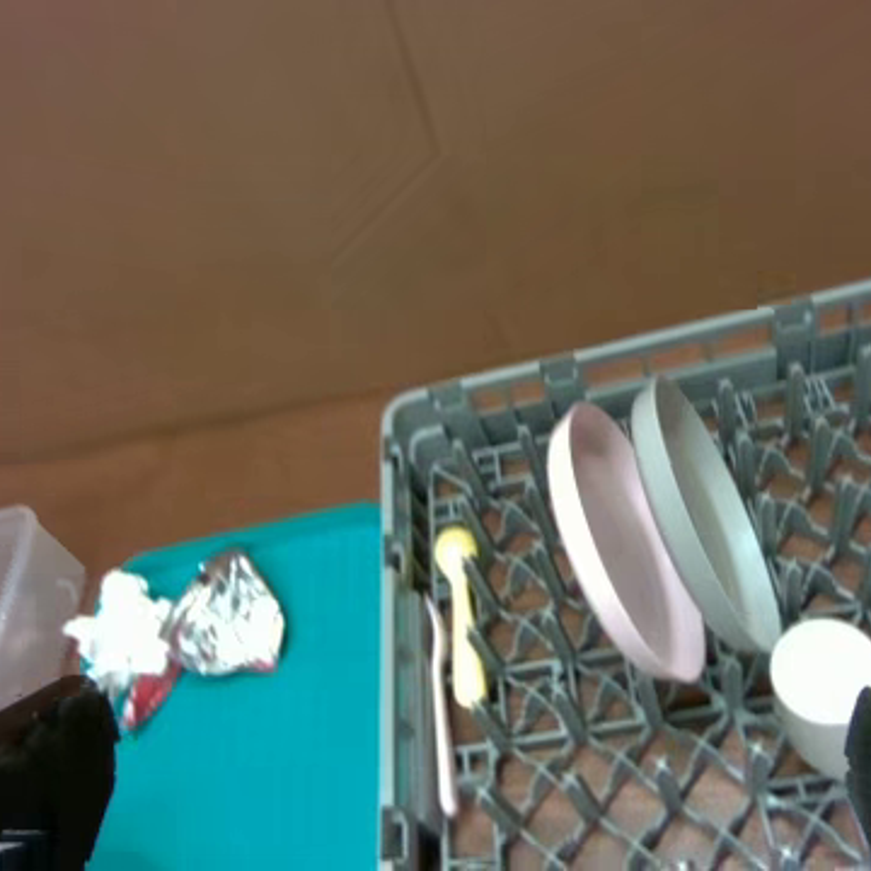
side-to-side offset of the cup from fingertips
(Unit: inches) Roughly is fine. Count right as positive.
7

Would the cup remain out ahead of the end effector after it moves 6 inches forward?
Yep.

